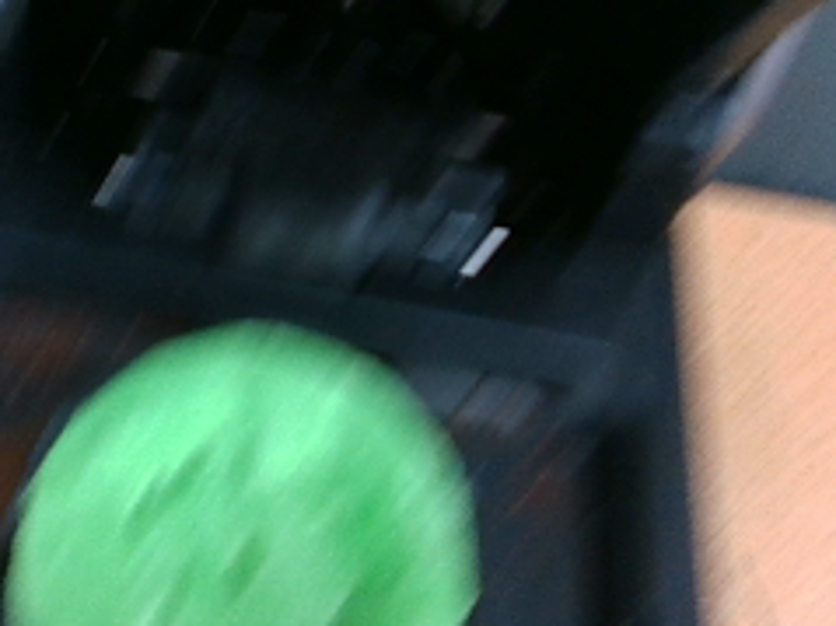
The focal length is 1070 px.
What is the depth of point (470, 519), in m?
0.15
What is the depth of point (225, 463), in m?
0.14
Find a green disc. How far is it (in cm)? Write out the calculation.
Position in the image: (246, 522)
Endpoints: (22, 508), (470, 508)
Size in pixels = 470 - 22 = 448 px
Actual size ≈ 6.0 cm
Distance from the camera = focal length · actual size / size in pixels = 1070 · 6.0 / 448 = 14.3 cm
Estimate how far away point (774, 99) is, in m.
0.53
